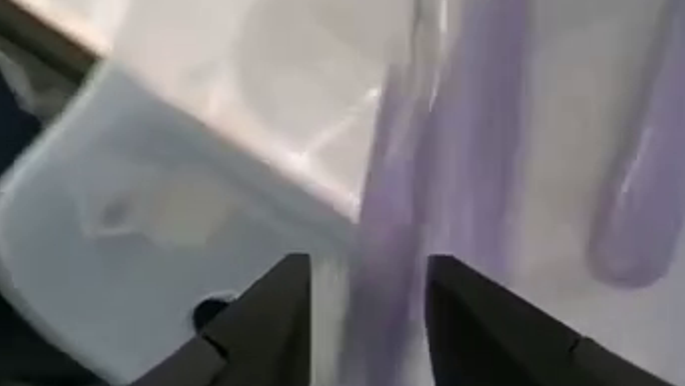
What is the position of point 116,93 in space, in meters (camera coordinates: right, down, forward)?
(-0.070, -0.031, 0.195)

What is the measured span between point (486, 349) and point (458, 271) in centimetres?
2.1

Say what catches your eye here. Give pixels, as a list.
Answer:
- clear container (122,209)

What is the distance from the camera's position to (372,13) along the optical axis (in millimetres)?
160

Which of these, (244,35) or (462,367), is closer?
(462,367)

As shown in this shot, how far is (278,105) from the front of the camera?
183 millimetres

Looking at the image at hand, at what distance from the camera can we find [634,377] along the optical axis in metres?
0.07

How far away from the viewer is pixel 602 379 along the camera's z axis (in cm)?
6.8

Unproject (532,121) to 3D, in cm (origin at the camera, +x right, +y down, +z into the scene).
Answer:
(4.6, -1.8, 16.2)

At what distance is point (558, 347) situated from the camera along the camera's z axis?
0.245ft

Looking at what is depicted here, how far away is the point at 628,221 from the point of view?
16.2 cm

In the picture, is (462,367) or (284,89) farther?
(284,89)

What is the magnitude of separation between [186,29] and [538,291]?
4.78 inches

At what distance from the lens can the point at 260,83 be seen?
0.18 m

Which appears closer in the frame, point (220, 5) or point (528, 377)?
point (528, 377)

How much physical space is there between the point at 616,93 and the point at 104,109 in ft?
0.47

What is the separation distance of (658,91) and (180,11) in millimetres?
120

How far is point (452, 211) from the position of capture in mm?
165
